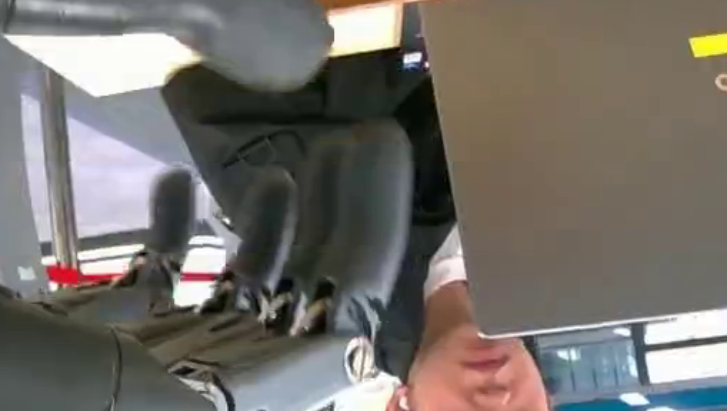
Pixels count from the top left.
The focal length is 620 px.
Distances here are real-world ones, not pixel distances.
point 593,249 to point 519,141 straight line	6.9 cm.
point 519,141 distance to camera	34.6 cm.
distance between point 652,184 and point 620,40	8.8 cm.
point 519,236 → point 516,123 length	6.5 cm.
